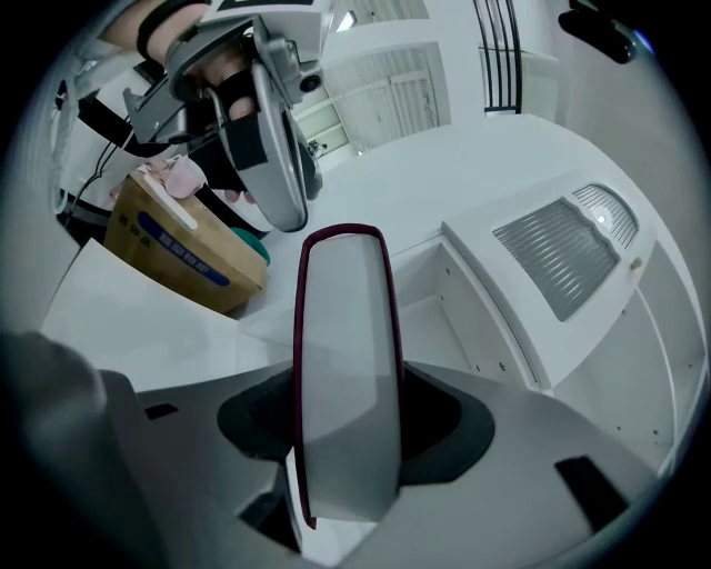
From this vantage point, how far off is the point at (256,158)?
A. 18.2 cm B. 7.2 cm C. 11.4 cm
B
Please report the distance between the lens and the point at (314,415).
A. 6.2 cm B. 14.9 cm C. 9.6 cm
A
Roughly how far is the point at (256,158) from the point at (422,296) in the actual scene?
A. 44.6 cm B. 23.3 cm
A
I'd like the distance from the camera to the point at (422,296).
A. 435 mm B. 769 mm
A
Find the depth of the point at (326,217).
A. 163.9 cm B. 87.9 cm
B
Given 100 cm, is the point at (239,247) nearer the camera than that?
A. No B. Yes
B
